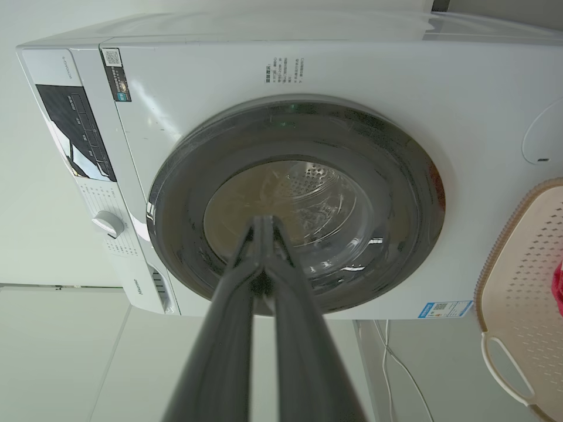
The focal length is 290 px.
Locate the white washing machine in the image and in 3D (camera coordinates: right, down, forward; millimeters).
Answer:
[472,77], at (243, -171, 377)

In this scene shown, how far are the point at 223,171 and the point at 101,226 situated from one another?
0.272m

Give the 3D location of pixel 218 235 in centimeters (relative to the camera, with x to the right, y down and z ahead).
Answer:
(-12.2, 4.6, 55.0)

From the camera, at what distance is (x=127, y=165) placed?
437 millimetres

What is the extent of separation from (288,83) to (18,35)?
999 millimetres

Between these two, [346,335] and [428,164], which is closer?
[428,164]

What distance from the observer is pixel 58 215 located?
123.9 cm

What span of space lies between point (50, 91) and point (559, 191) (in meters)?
0.709

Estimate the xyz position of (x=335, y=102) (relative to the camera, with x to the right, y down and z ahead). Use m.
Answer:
(0.065, -0.133, 0.356)

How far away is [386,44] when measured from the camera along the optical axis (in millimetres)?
348

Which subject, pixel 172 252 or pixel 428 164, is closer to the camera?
pixel 428 164

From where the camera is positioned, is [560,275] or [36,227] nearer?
[560,275]

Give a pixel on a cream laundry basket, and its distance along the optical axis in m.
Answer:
(508, 281), 0.509 m

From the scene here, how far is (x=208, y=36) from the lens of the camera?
351 mm

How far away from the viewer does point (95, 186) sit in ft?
1.545

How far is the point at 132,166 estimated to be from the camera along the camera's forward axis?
0.437m

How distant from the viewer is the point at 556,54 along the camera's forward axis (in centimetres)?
36.5

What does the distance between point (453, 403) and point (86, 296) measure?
5.735 feet

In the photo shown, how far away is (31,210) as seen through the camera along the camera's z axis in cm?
121.6
